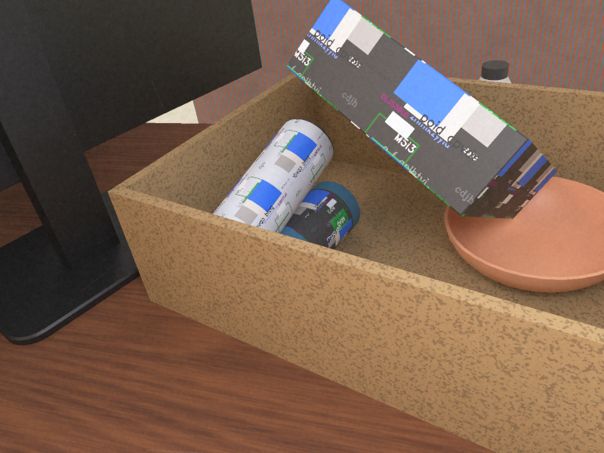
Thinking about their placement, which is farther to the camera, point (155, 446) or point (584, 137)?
point (584, 137)

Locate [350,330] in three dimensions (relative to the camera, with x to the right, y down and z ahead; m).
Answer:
(0.032, 0.068, 0.345)

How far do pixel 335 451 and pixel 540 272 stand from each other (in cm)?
23.5

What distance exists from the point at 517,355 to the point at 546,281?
13.4 centimetres

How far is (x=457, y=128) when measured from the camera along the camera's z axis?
0.308 m

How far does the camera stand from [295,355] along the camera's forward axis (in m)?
0.400

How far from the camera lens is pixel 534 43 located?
3.087 ft

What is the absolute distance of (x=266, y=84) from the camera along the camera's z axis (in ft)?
3.727

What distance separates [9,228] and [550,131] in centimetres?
60.3

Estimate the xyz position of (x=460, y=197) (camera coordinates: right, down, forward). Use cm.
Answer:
(9.3, -1.7, 30.7)

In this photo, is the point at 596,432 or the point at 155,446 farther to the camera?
the point at 155,446

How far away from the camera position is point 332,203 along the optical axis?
19.12 inches

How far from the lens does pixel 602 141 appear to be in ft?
1.554

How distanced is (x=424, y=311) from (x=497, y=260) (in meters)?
0.201

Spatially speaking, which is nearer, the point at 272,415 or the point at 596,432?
the point at 596,432

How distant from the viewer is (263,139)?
56.1 centimetres

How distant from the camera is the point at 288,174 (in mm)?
430
